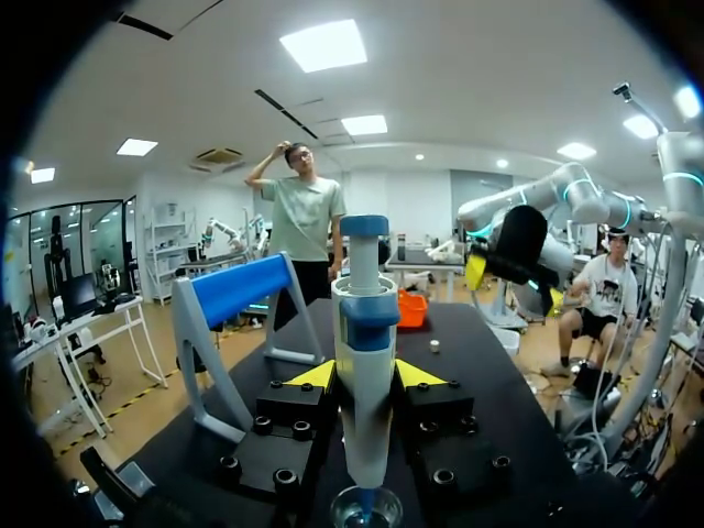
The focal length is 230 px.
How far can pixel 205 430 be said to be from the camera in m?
0.270

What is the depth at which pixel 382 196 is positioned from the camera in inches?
212.28

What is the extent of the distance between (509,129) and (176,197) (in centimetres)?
609.3

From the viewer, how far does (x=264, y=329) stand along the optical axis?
2452mm

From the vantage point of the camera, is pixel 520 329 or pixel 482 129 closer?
pixel 520 329

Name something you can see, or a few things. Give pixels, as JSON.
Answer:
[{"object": "pipette", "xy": [363, 330]}]

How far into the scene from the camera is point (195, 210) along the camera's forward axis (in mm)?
3998

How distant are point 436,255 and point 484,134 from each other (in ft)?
8.313

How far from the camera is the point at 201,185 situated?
4.075m

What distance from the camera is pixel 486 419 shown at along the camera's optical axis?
0.316 metres

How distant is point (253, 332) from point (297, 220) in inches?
64.77

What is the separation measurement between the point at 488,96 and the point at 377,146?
226.7 centimetres

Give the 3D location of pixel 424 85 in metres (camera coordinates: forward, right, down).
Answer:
(1.806, 0.638, -2.017)

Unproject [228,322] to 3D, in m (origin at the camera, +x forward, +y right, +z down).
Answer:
(2.437, -1.630, 0.571)

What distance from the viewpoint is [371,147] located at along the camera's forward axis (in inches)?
147.16

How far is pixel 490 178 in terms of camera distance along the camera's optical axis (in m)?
4.903

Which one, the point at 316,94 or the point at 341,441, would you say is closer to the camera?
the point at 341,441
